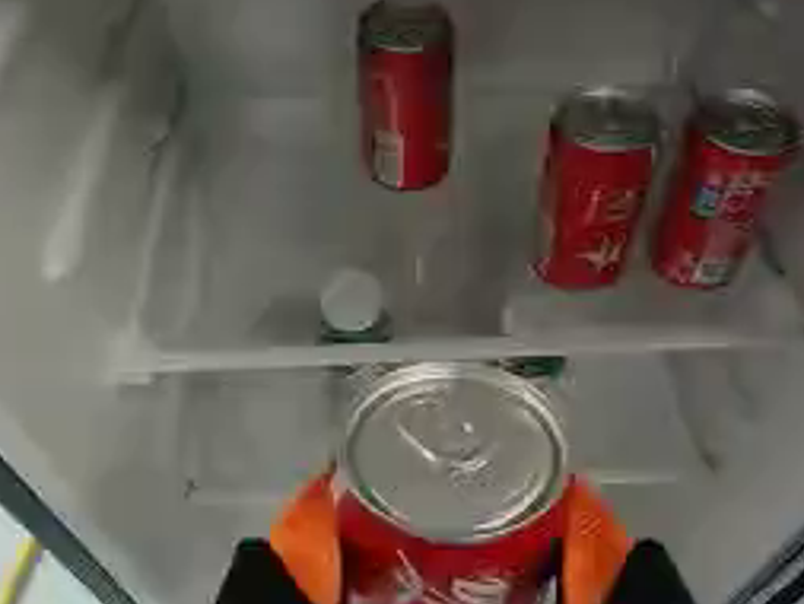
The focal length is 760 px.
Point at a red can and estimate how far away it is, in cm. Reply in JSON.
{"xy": [405, 39], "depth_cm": 42.0}
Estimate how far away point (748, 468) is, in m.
0.531
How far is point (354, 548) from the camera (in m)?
0.142
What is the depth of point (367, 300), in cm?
48.8
